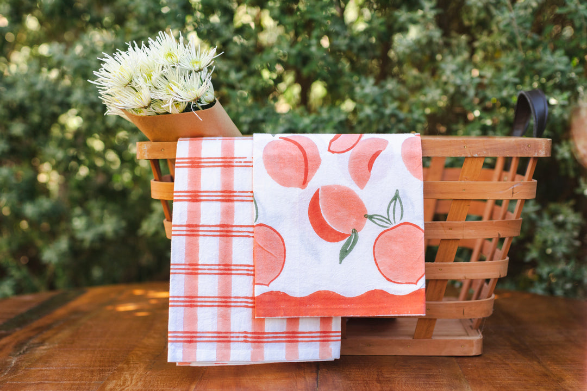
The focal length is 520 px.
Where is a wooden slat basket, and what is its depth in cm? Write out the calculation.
Pixel: (450, 238)
Endpoints: (169, 235), (518, 233)
Span in the image = √((518 − 169)² + (235 − 233)²) = 349 px
Physical span ≈ 38.7 cm
Depth = focal length × physical span / span in the image = 520 × 38.7 / 349 = 57.7 cm
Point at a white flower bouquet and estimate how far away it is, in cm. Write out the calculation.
Pixel: (164, 89)
Endpoints: (100, 59), (239, 132)
Span in the image = √((239 − 100)² + (132 − 59)²) = 157 px
Physical span ≈ 16.5 cm
Depth = focal length × physical span / span in the image = 520 × 16.5 / 157 = 54.6 cm
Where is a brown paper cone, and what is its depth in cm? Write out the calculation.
Pixel: (186, 125)
Endpoints: (132, 123), (233, 123)
Span in the image = 233 − 132 = 101 px
Physical span ≈ 10.8 cm
Depth = focal length × physical span / span in the image = 520 × 10.8 / 101 = 55.6 cm
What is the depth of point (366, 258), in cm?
54.0
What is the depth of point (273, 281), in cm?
53.5
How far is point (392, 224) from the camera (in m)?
0.540
